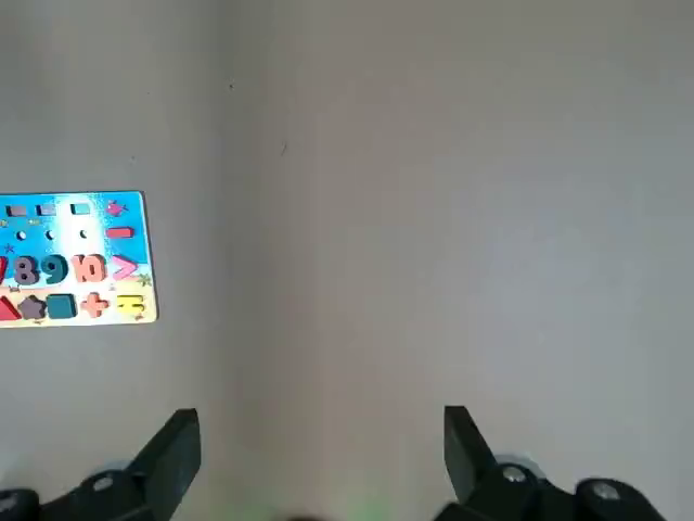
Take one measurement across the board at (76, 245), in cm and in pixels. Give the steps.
Real size ≈ 17.8 cm
Endpoints: (75, 193), (78, 325)
Size in the image = sqrt((78 - 75)^2 + (325 - 193)^2) = 132 px
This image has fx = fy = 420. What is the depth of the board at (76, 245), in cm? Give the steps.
Distance from the camera = focal length * real size / size in the image = 420 * 17.8 / 132 = 56.6 cm
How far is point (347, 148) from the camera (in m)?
0.54
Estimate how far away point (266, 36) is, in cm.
50.9
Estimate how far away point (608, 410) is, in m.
0.61
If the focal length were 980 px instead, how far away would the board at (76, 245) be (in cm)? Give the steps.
Distance from the camera = focal length * real size / size in the image = 980 * 17.8 / 132 = 132.2 cm
